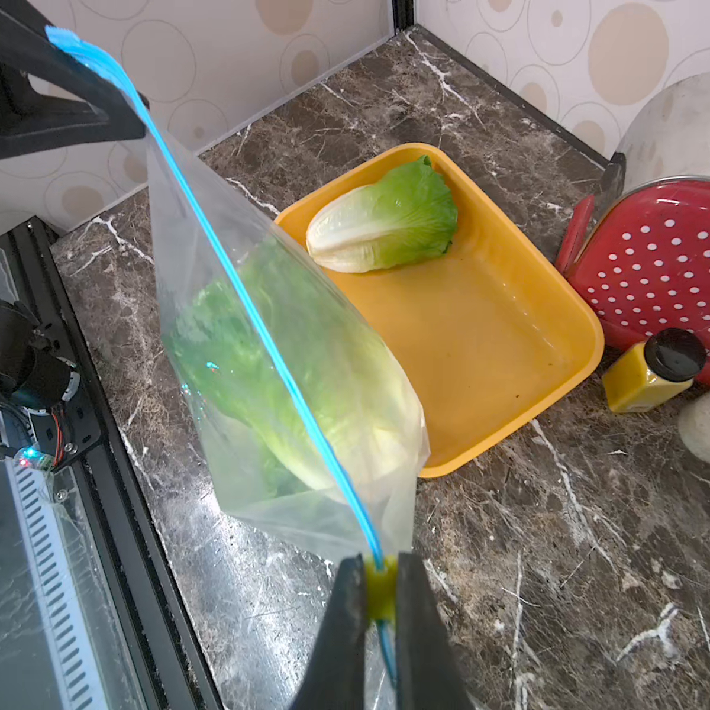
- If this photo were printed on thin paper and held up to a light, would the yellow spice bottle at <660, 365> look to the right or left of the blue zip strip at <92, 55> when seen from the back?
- Left
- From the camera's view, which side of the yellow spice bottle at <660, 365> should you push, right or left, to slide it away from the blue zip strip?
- Left
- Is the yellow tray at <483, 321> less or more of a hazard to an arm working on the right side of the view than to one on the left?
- More
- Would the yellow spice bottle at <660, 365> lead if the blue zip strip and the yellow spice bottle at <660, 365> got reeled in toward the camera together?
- No
